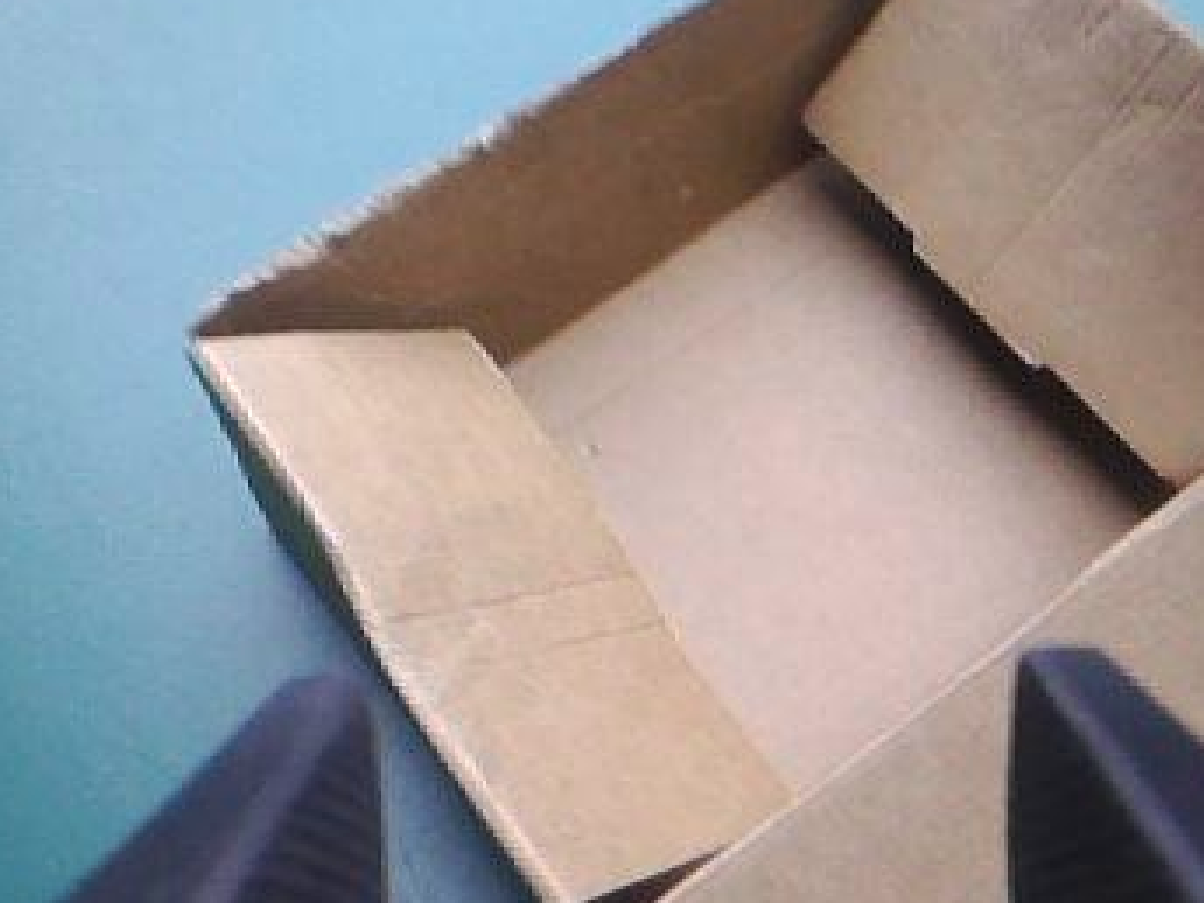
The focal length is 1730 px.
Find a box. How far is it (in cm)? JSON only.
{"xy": [691, 418], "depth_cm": 55.1}
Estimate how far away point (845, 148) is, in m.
0.542
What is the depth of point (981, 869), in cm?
34.8
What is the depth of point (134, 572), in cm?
53.8
